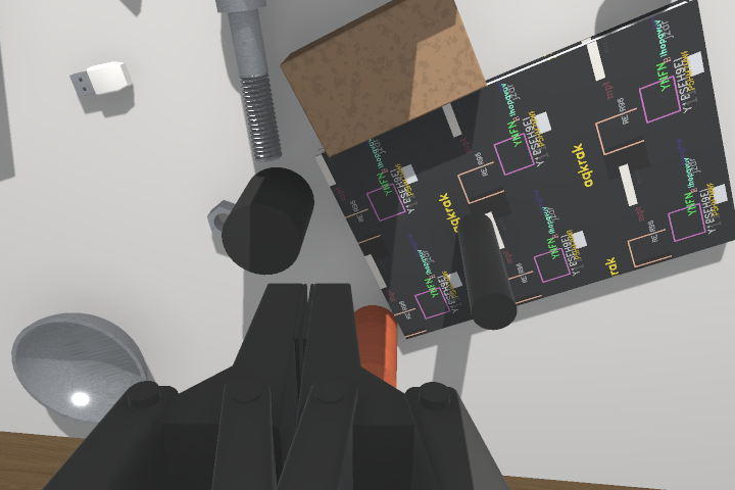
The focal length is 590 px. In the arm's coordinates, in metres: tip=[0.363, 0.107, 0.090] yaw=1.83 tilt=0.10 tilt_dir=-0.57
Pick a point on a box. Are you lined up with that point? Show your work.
Box: pixel (383, 70)
Where the gripper would land: (364, 98)
Offset right in the image ≈ 0.009 m
Offset up in the image ≈ 0.013 m
Image right, in the arm's axes = (cos(yaw), sin(yaw)) = (cos(1.83), sin(1.83)) = (-0.256, 0.967)
Image up, in the arm's axes = (-sin(yaw), cos(yaw)) = (-0.967, -0.256)
Move = offset right * image right + offset up * image up = 0.009 * (-0.256, 0.967) + 0.013 * (-0.967, -0.256) = (-0.015, 0.005) m
Goal = tip + move = (0.363, 0.107) + (-0.015, 0.005) = (0.348, 0.112) m
Length of the move = sqrt((-0.015)^2 + 0.005^2) = 0.016 m
Lined up (within 0.02 m)? 0.016 < 0.02, so yes
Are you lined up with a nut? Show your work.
Nut: pixel (214, 217)
Where the gripper would land: (364, 98)
Offset right in the image ≈ -0.093 m
Offset up in the image ≈ -0.080 m
Image right, in the arm's axes = (cos(yaw), sin(yaw)) = (cos(1.83), sin(1.83)) = (-0.256, 0.967)
Image up, in the arm's axes = (-sin(yaw), cos(yaw)) = (-0.967, -0.256)
Move = offset right * image right + offset up * image up = -0.093 * (-0.256, 0.967) + (-0.080) * (-0.967, -0.256) = (0.101, -0.069) m
Goal = tip + move = (0.363, 0.107) + (0.101, -0.069) = (0.464, 0.038) m
Length of the move = sqrt(0.101^2 + (-0.069)^2) = 0.122 m
Lined up (within 0.02 m)? 0.122 >= 0.02, so no
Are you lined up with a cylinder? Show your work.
Cylinder: pixel (268, 222)
Where the gripper would land: (364, 98)
Offset right in the image ≈ -0.049 m
Offset up in the image ≈ -0.060 m
Image right, in the arm's axes = (cos(yaw), sin(yaw)) = (cos(1.83), sin(1.83)) = (-0.256, 0.967)
Image up, in the arm's axes = (-sin(yaw), cos(yaw)) = (-0.967, -0.256)
Move = offset right * image right + offset up * image up = -0.049 * (-0.256, 0.967) + (-0.060) * (-0.967, -0.256) = (0.071, -0.032) m
Goal = tip + move = (0.363, 0.107) + (0.071, -0.032) = (0.434, 0.075) m
Length of the move = sqrt(0.071^2 + (-0.032)^2) = 0.078 m
Lined up (within 0.02 m)? 0.078 >= 0.02, so no
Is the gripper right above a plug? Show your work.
Plug: pixel (102, 79)
Where the gripper would land: (364, 98)
Offset right in the image ≈ -0.146 m
Offset up in the image ≈ 0.003 m
Image right, in the arm's axes = (cos(yaw), sin(yaw)) = (cos(1.83), sin(1.83)) = (-0.256, 0.967)
Image up, in the arm's axes = (-sin(yaw), cos(yaw)) = (-0.967, -0.256)
Move = offset right * image right + offset up * image up = -0.146 * (-0.256, 0.967) + 0.003 * (-0.967, -0.256) = (0.034, -0.142) m
Goal = tip + move = (0.363, 0.107) + (0.034, -0.142) = (0.397, -0.035) m
Length of the move = sqrt(0.034^2 + (-0.142)^2) = 0.146 m
Lined up (within 0.02 m)? 0.146 >= 0.02, so no
